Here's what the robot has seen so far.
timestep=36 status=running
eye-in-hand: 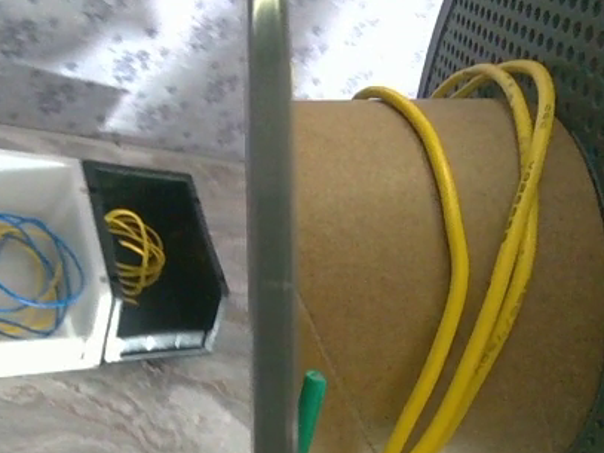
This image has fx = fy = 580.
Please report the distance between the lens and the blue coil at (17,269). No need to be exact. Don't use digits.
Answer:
fifty centimetres
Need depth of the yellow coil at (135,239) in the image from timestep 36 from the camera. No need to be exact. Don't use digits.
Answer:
fifty-seven centimetres
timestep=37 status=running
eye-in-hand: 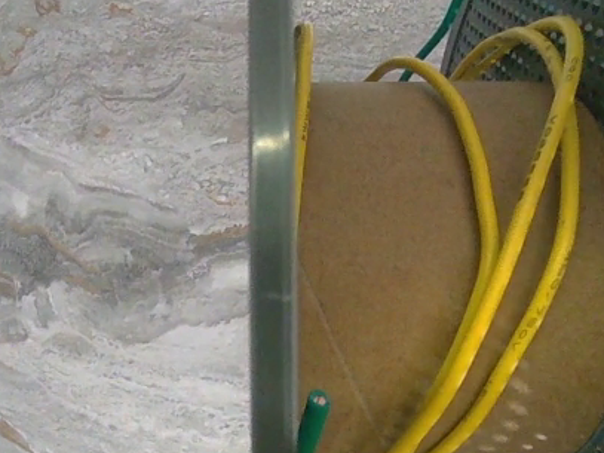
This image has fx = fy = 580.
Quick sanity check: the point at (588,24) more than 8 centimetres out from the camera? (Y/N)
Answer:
Y
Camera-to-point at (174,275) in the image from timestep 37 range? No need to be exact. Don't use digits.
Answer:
thirty-one centimetres
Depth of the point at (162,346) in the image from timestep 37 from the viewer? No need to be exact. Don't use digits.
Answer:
thirty-two centimetres
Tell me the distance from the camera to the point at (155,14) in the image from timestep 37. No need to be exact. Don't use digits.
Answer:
thirty centimetres
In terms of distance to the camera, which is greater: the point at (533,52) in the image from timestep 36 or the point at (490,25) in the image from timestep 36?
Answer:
the point at (490,25) in the image from timestep 36
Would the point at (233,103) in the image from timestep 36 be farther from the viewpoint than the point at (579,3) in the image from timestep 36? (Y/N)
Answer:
Y
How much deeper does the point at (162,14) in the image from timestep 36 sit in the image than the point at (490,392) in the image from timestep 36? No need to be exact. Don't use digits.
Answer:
forty-six centimetres
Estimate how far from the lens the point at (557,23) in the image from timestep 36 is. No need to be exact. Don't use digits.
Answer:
thirteen centimetres
